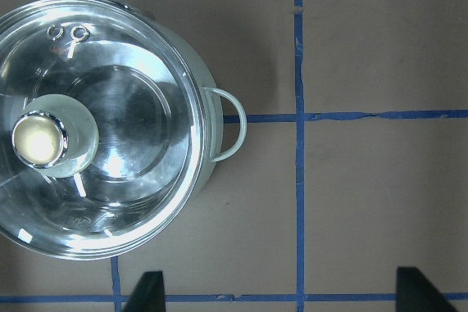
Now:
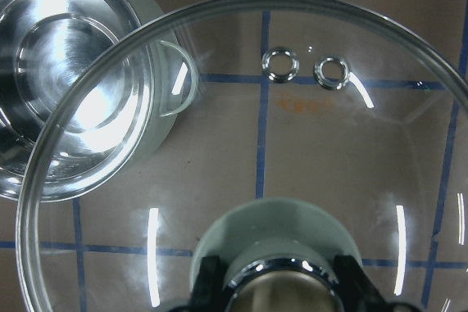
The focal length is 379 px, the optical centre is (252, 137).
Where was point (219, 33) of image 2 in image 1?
[254, 75]
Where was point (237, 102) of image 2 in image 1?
[275, 141]
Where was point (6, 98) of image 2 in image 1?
hidden
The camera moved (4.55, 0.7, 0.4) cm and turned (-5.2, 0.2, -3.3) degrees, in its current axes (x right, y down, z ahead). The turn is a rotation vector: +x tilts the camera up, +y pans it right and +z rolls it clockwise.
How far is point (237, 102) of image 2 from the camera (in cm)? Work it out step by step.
Same point in image 1: (275, 141)
Lens distortion: small
With the camera's turn undone = (275, 141) rotated by (5.2, -0.2, 3.3) degrees = (274, 108)
Parallax in x = 274 - 237 = 37 px
Pixels from centre = 274 - 252 = 22 px
Depth = (focal length * move right - pixels from centre * move ahead) / parallax = (379 * 4.55 - 22 * 0.4) / 37 = (1724.45 - 8.8) / 37 = 1715.65 / 37 = 46.4 cm
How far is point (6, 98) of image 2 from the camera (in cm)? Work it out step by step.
Same point in image 1: hidden, so can't triangulate
Depth ≈ 42.6 cm
